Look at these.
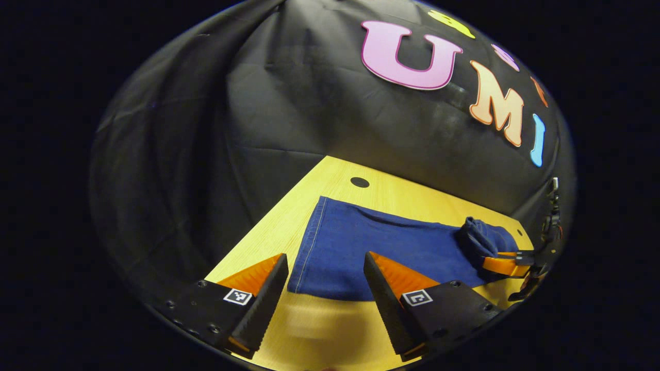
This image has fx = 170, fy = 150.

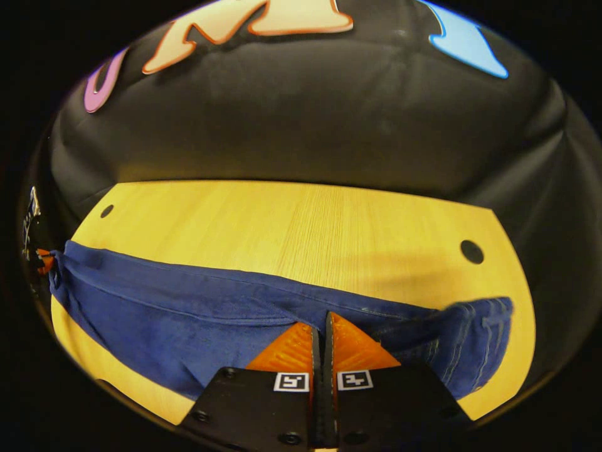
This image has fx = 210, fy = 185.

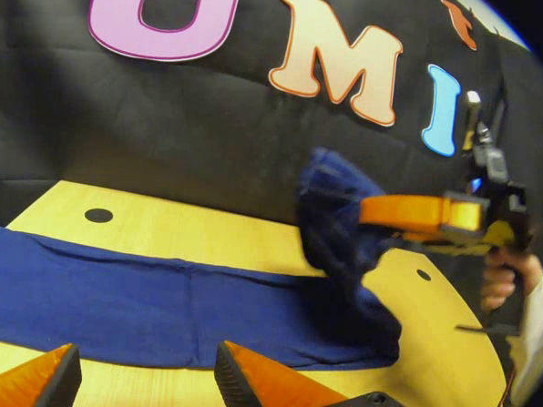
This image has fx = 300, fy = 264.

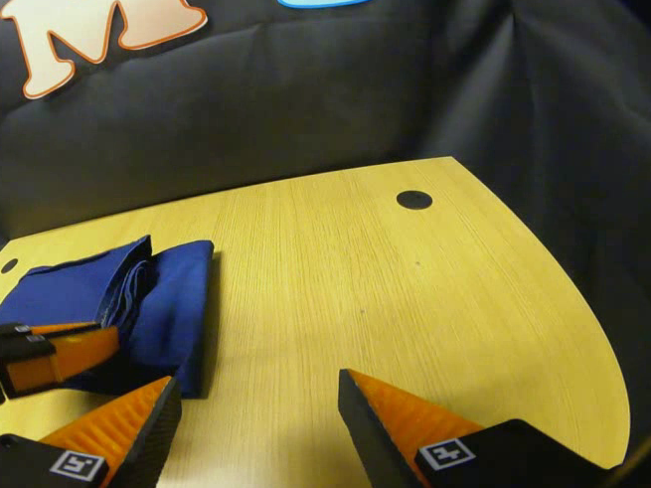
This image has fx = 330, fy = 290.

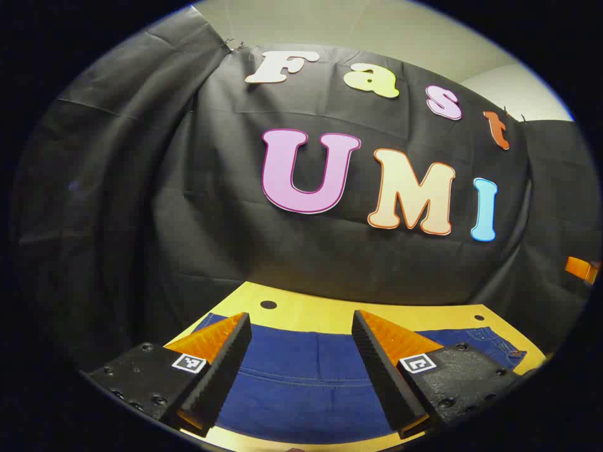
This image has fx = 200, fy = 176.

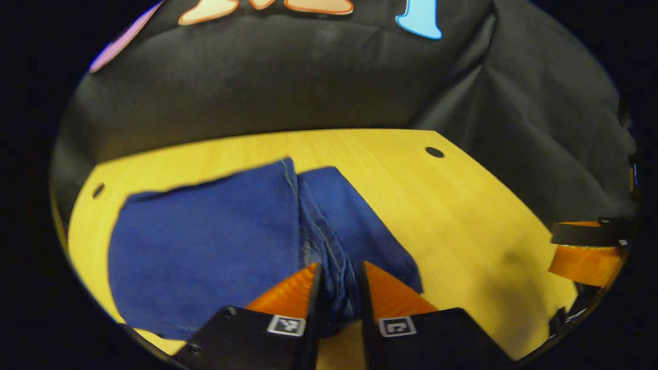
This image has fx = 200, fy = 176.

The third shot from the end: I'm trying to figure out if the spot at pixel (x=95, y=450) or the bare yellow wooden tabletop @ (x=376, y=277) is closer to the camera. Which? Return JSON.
{"answer": "spot at pixel (x=95, y=450)"}

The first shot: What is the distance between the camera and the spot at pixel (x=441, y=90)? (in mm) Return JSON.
{"answer_mm": 304}

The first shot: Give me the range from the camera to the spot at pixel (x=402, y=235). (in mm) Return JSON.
{"answer_mm": 261}

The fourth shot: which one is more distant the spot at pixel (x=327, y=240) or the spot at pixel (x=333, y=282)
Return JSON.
{"answer": "spot at pixel (x=327, y=240)"}

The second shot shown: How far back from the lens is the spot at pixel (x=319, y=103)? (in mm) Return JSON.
{"answer_mm": 276}

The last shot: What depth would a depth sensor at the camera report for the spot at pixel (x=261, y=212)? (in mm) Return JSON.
{"answer_mm": 219}

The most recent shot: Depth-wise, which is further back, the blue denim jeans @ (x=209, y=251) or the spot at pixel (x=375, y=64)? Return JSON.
{"answer": "spot at pixel (x=375, y=64)"}

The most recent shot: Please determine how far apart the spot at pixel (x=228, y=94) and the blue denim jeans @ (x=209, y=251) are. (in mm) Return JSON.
{"answer_mm": 311}

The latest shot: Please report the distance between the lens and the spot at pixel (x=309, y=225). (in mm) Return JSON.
{"answer_mm": 206}

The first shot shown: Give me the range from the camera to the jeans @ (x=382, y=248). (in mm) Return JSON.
{"answer_mm": 229}

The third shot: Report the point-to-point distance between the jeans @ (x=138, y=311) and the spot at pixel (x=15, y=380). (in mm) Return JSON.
{"answer_mm": 236}

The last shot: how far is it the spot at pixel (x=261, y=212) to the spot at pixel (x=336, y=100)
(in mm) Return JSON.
{"answer_mm": 306}

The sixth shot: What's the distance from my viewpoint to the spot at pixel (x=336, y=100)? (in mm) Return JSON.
{"answer_mm": 383}

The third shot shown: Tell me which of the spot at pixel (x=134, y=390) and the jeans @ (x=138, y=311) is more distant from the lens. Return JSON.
{"answer": "jeans @ (x=138, y=311)"}

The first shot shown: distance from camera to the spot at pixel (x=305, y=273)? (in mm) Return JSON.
{"answer_mm": 169}

